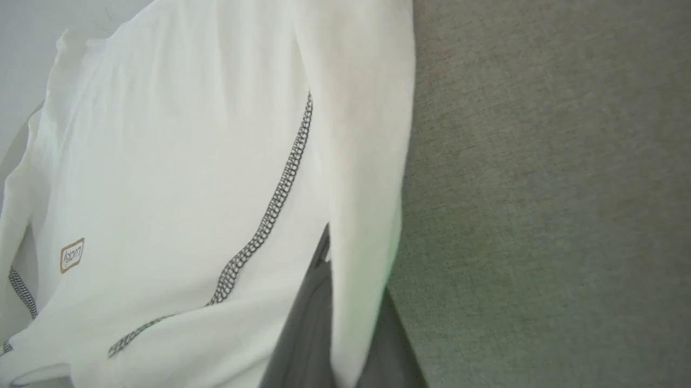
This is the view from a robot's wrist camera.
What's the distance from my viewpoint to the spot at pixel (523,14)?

approximately 0.111 m

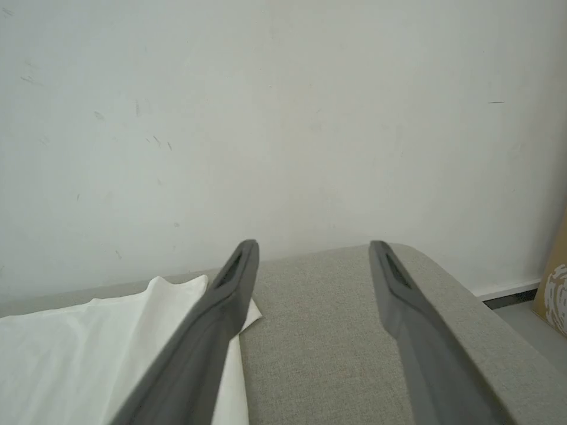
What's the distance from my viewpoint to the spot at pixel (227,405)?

approximately 0.253 m

